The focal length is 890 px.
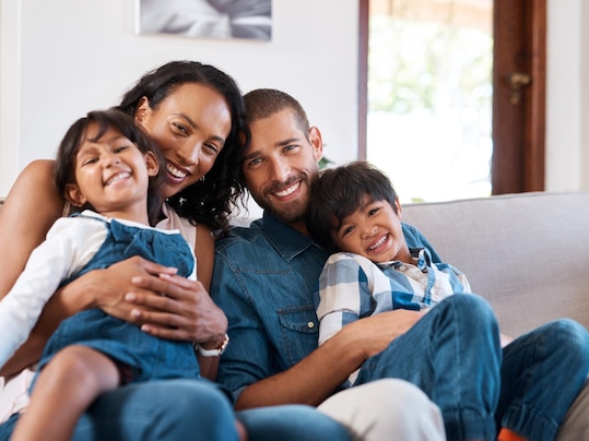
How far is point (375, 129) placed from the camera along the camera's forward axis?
14.1ft

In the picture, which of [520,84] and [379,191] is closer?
[379,191]

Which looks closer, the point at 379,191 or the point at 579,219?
the point at 379,191

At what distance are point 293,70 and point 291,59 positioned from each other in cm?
5

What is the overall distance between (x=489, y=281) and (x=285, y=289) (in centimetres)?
65

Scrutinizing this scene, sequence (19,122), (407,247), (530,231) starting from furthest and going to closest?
(19,122), (530,231), (407,247)

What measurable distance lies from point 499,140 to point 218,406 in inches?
140

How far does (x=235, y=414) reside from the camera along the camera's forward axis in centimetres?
129

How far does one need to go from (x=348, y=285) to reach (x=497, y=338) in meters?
0.38

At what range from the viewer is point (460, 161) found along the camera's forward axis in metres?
4.47

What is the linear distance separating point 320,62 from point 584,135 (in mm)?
1282

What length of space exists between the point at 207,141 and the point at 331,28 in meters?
2.33

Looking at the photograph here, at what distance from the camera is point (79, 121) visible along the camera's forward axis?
152 centimetres

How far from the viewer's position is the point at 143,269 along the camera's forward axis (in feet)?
4.58

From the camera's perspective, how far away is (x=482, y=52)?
445 centimetres

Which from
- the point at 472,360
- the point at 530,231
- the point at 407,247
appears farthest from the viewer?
the point at 530,231

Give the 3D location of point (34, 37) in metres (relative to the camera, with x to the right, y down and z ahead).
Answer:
(-1.02, -0.72, 3.49)

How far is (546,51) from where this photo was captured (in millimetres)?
4314

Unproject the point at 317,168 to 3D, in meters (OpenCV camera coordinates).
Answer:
(0.05, -0.12, 2.00)

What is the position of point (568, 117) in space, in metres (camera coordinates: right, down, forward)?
(1.29, -0.49, 4.20)

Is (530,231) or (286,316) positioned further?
(530,231)

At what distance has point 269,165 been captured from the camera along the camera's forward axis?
1902mm

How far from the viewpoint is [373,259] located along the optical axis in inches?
71.2
